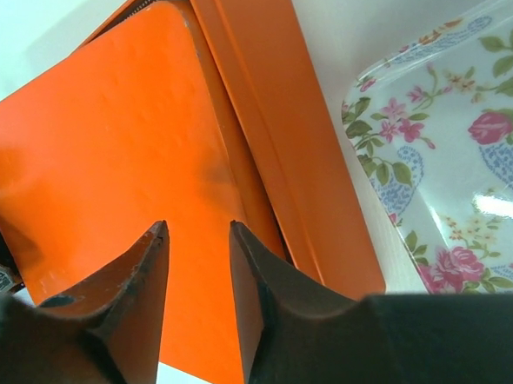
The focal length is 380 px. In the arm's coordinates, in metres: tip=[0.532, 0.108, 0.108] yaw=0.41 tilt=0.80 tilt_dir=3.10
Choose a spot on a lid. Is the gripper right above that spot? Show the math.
Lid: pixel (122, 124)
Where the gripper would land: (227, 205)
Offset right in the image: about -0.065 m
Offset up in the image: about 0.019 m
Image right, in the arm's axes = (cos(yaw), sin(yaw)) = (cos(0.41), sin(0.41)) = (0.917, 0.399)
Image up, in the arm's axes = (-sin(yaw), cos(yaw)) = (-0.399, 0.917)
Move = offset right * image right + offset up * image up = -0.065 * (0.917, 0.399) + 0.019 * (-0.399, 0.917) = (-0.067, -0.009) m
New position = tip + move = (0.532, 0.108) + (-0.067, -0.009) = (0.465, 0.099) m
Length of the move = sqrt((-0.067)^2 + (-0.009)^2) = 0.068 m
Lined up (within 0.02 m)? 0.068 >= 0.02, so no
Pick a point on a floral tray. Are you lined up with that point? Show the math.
Floral tray: pixel (478, 142)
Where the gripper would land: (227, 205)
Offset right in the image: about 0.071 m
Offset up in the image: about 0.029 m
Image right, in the arm's axes = (cos(yaw), sin(yaw)) = (cos(0.41), sin(0.41)) = (0.917, 0.399)
Image up, in the arm's axes = (-sin(yaw), cos(yaw)) = (-0.399, 0.917)
Move = offset right * image right + offset up * image up = 0.071 * (0.917, 0.399) + 0.029 * (-0.399, 0.917) = (0.054, 0.055) m
New position = tip + move = (0.532, 0.108) + (0.054, 0.055) = (0.586, 0.163) m
Length of the move = sqrt(0.054^2 + 0.055^2) = 0.077 m
Lined up (within 0.02 m)? 0.077 >= 0.02, so no
